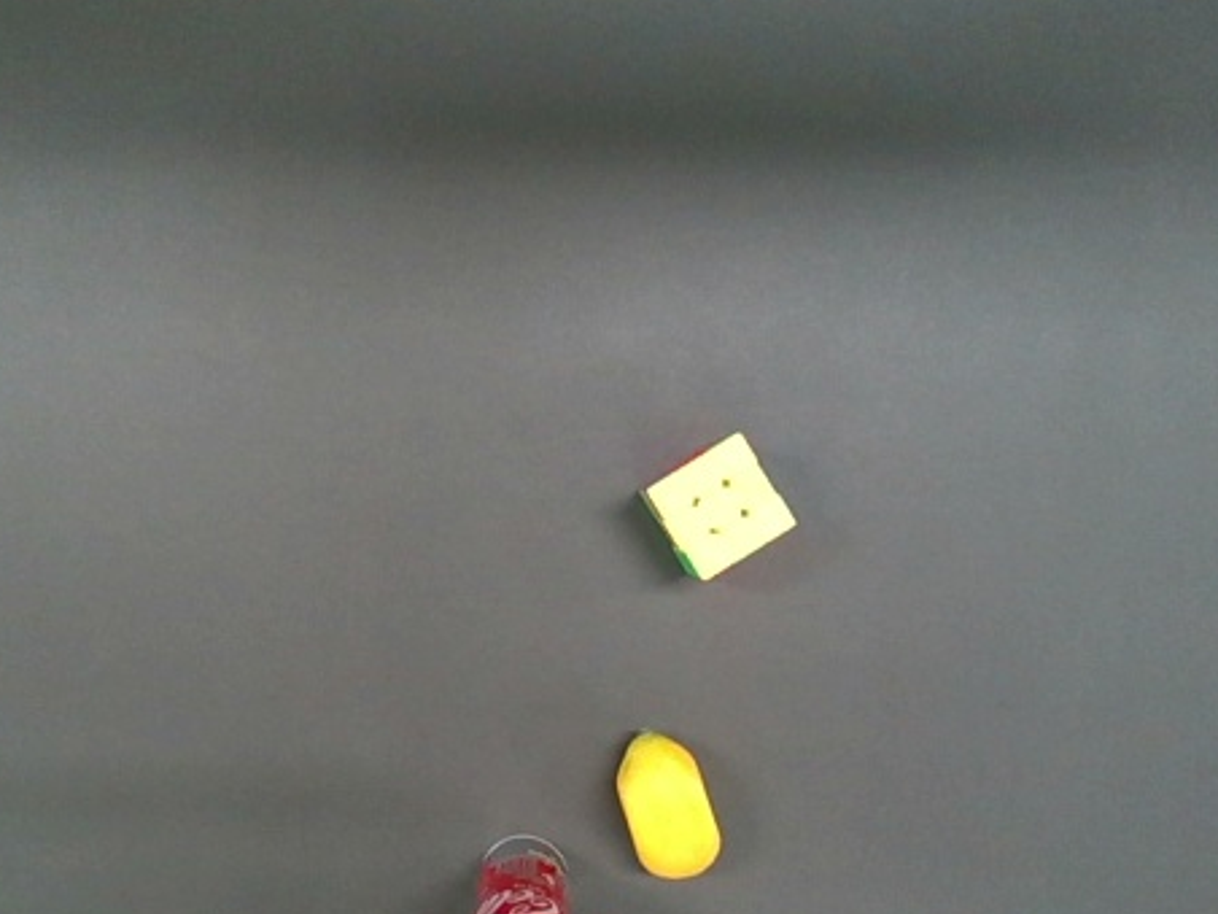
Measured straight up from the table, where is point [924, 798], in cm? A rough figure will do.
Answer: 0 cm
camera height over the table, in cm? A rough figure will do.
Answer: 60 cm
